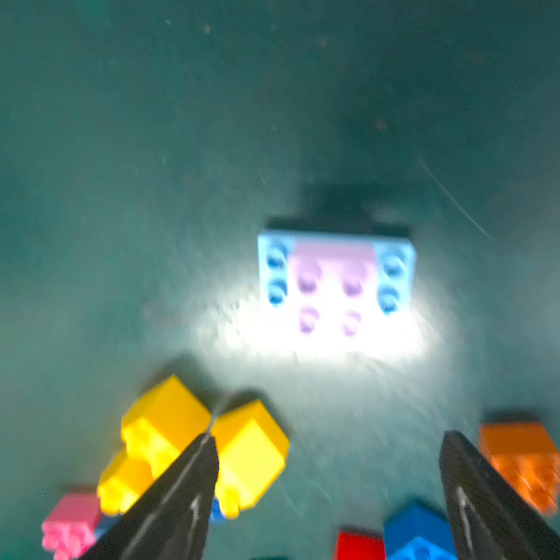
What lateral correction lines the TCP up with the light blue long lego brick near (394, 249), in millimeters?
Right 31 mm
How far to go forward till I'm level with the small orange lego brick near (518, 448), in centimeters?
4.4 cm
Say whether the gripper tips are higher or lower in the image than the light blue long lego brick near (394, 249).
Lower
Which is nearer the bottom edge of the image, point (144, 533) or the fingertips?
Point (144, 533)
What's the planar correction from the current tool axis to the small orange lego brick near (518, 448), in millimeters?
Right 100 mm; down 55 mm
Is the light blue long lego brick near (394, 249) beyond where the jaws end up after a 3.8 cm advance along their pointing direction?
Yes
